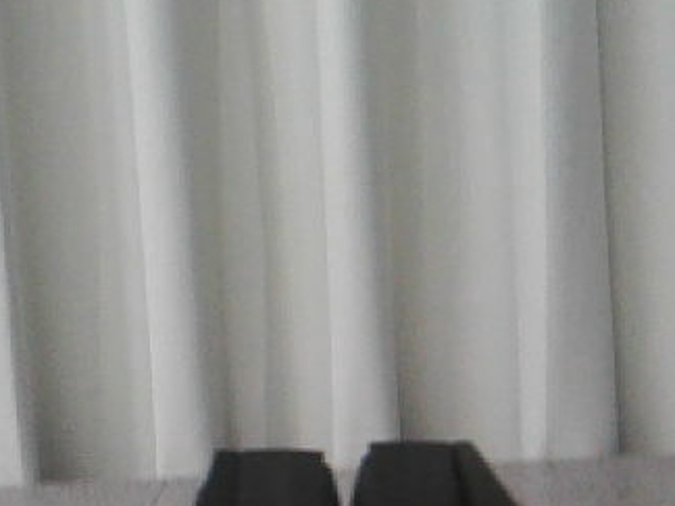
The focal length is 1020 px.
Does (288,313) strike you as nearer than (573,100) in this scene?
No

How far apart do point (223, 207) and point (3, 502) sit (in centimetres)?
25.8

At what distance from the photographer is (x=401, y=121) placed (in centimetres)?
74.3

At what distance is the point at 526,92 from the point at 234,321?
27.0 centimetres

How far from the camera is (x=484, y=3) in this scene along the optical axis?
2.369ft

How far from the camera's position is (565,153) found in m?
0.721

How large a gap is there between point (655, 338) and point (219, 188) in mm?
338

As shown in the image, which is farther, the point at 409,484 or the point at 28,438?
the point at 28,438

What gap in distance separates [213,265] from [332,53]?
17.7 cm

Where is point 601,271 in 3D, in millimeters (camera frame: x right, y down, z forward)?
(190, 13, 744)

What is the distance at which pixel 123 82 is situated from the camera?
731 millimetres

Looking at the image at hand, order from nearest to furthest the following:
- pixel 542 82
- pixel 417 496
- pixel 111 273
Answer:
1. pixel 417 496
2. pixel 542 82
3. pixel 111 273

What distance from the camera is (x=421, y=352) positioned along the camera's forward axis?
30.33 inches

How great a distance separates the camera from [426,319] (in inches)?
30.22

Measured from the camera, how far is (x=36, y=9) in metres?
0.726

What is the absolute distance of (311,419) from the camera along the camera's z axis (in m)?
0.773

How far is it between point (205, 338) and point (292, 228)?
10.4 cm

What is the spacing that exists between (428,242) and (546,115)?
0.414 ft

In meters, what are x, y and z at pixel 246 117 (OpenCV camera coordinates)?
(-0.066, -0.098, 0.742)

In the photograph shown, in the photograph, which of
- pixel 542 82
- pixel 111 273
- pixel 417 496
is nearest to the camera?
pixel 417 496

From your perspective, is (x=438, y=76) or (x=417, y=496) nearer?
(x=417, y=496)

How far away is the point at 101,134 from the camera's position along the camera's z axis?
741 millimetres

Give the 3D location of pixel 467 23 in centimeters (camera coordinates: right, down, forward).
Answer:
(9.2, -16.2, 72.8)
